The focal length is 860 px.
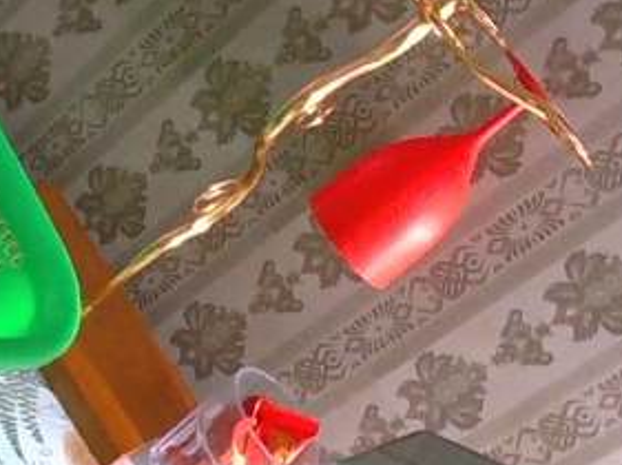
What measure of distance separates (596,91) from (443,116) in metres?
0.11

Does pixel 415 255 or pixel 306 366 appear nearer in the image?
pixel 415 255

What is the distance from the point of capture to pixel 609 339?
2.073 feet

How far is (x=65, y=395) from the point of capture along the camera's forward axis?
532 mm

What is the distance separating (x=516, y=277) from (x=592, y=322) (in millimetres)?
63

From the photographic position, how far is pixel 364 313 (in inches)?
26.61

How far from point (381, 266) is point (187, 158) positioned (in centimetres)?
20.0

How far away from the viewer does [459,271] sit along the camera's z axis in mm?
655

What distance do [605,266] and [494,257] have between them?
0.08 meters

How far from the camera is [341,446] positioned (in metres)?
0.69

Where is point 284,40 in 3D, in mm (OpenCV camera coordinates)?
(-21, -145, 674)

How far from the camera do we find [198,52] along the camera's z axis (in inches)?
27.30

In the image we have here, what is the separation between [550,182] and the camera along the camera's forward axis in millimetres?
634

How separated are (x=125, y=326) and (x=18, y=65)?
0.27 meters

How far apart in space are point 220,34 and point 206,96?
48 millimetres

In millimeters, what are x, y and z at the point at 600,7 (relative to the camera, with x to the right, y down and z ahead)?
(198, -153, 616)

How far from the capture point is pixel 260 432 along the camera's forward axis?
55.2 centimetres

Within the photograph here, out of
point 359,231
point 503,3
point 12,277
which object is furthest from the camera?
point 503,3

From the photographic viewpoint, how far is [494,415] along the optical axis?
65.8 cm

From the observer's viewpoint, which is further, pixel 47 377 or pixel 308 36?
pixel 308 36

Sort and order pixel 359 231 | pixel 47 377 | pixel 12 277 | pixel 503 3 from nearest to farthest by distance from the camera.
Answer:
pixel 12 277 → pixel 47 377 → pixel 359 231 → pixel 503 3

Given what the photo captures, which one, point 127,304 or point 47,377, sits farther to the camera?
point 127,304

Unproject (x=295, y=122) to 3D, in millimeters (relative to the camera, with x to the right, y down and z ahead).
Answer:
(-10, -65, 530)
